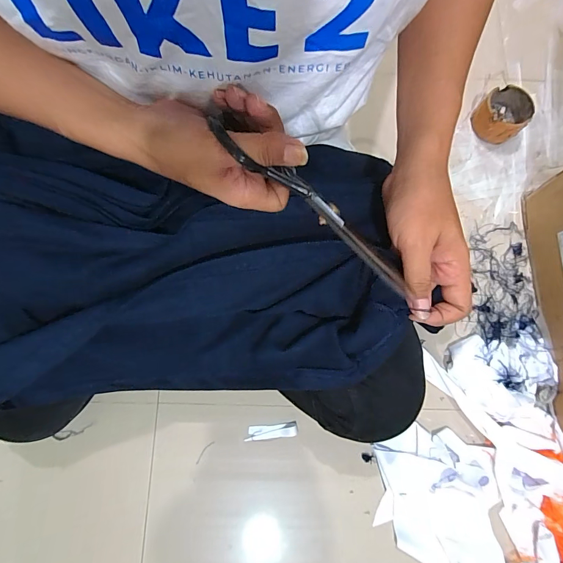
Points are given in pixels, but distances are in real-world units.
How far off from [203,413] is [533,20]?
3.180 ft

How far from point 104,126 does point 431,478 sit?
0.577 metres

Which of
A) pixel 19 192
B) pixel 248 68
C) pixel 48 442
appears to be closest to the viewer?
pixel 248 68

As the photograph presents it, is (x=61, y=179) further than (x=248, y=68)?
Yes

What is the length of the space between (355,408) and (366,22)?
348 mm

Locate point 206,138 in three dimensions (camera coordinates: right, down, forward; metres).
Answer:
(-0.053, -0.100, 0.245)

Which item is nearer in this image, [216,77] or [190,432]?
[216,77]

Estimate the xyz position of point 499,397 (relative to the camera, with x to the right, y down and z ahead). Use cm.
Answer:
(32.2, 17.1, 51.6)

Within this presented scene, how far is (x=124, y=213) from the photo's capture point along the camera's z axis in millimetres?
329

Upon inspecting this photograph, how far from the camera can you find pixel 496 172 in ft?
2.046

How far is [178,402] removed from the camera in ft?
1.700

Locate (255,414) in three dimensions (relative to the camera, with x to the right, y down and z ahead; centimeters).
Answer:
(-3.8, 19.7, 51.7)

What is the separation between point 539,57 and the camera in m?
0.675

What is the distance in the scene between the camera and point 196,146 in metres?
0.248

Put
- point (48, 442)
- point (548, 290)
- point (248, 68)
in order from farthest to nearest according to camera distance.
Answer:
1. point (548, 290)
2. point (48, 442)
3. point (248, 68)

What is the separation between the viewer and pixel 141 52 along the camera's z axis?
0.259 metres

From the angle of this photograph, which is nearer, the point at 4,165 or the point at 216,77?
the point at 216,77

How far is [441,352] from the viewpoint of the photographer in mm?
551

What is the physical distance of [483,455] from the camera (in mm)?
512

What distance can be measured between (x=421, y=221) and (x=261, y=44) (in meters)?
0.180

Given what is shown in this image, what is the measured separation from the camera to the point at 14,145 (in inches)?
13.75

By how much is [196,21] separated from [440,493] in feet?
1.981

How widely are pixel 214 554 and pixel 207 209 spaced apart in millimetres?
475
